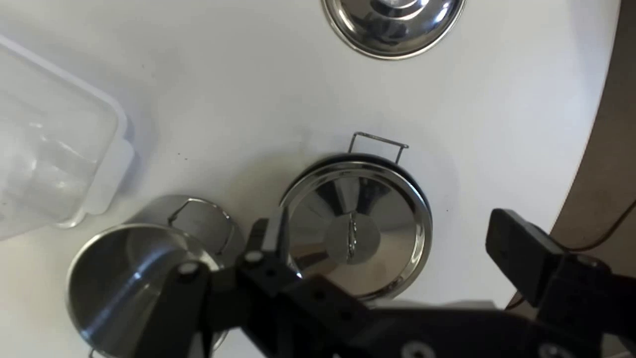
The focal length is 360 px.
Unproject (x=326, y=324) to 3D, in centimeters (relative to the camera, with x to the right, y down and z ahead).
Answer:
(0.2, 3.2, 8.2)

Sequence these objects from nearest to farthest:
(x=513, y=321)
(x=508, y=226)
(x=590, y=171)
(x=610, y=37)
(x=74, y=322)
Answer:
(x=513, y=321), (x=508, y=226), (x=74, y=322), (x=610, y=37), (x=590, y=171)

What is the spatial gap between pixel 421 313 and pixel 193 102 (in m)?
0.210

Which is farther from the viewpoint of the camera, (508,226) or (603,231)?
(603,231)

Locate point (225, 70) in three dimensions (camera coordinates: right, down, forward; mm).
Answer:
(-63, -74, 244)

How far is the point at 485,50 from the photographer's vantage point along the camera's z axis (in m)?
0.242

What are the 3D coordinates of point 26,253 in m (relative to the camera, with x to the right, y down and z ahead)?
(-0.218, 0.054, 0.272)

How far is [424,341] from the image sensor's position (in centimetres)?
7.5

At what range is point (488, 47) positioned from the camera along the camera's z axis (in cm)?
24.1

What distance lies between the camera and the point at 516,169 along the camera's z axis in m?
0.259

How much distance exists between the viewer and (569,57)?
243 millimetres

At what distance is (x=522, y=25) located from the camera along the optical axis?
0.238m

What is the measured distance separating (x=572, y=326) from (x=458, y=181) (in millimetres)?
188

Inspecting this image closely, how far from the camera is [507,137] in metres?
0.254

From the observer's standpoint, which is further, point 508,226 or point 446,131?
point 446,131

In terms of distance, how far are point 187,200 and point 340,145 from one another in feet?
0.370

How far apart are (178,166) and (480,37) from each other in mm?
223

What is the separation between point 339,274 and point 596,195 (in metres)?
1.200

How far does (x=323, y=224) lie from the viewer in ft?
0.773

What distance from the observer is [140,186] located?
0.859 ft

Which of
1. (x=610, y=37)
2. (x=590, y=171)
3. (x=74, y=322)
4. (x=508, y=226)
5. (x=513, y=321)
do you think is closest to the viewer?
(x=513, y=321)

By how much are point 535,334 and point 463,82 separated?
203mm

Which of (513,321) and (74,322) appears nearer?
(513,321)
